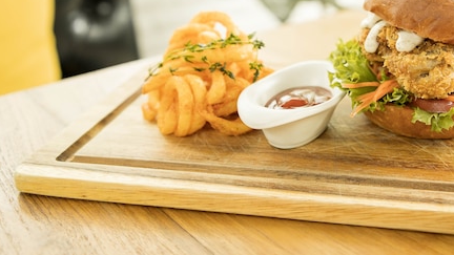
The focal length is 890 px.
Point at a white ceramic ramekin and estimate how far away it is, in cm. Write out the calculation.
Position in the image: (289, 119)
Edge pixels: (246, 124), (339, 89)
Apparent size = sqrt((339 - 246)^2 + (124 - 89)^2) = 99 px
True size: about 7.0 cm
Depth = focal length * true size / apparent size = 890 * 7.0 / 99 = 62.9 cm
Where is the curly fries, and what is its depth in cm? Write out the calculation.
Position in the image: (203, 77)
Edge pixels: (162, 132), (238, 28)
Apparent size = sqrt((238 - 162)^2 + (132 - 28)^2) = 129 px
True size: about 9.5 cm
Depth = focal length * true size / apparent size = 890 * 9.5 / 129 = 65.5 cm
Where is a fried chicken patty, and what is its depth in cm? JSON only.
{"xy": [432, 64], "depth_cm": 62.1}
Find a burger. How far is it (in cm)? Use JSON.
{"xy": [438, 50], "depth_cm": 62.3}
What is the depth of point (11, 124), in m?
0.691
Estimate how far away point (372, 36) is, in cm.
65.0
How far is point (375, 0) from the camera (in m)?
0.642
